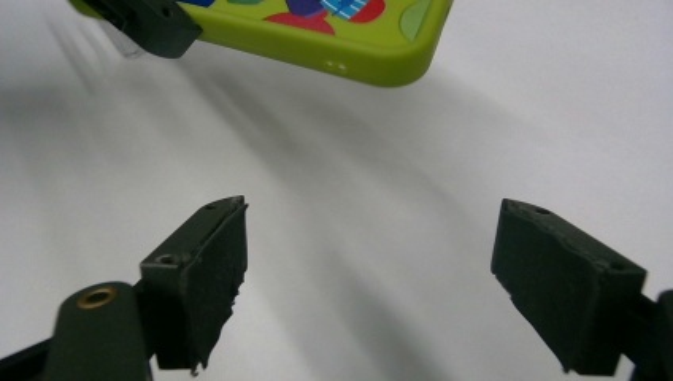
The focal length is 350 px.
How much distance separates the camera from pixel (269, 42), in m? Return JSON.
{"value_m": 0.117}

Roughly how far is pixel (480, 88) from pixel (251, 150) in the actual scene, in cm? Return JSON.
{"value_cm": 14.7}

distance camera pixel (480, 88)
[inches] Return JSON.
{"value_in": 8.5}

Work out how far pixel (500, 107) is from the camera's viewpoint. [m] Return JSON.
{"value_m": 0.206}

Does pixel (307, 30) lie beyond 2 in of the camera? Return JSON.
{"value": true}

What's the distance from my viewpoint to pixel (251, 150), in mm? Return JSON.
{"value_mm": 208}

